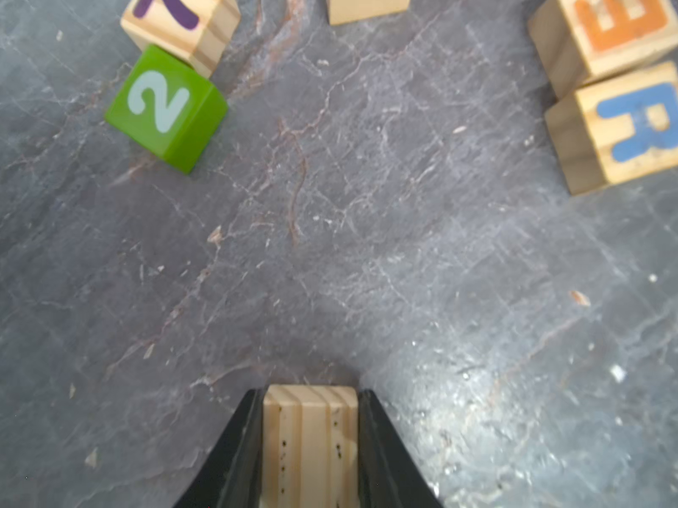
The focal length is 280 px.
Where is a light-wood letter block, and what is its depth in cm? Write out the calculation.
Location: (309, 415)
Opposite edges: (262, 446), (357, 446)
Span in the image = 357 − 262 = 95 px
True span ≈ 2.7 cm
Distance = focal length × true span / span in the image = 280 × 2.7 / 95 = 8.0 cm
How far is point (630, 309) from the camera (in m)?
0.095
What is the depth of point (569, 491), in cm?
9.3
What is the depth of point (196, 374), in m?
0.104
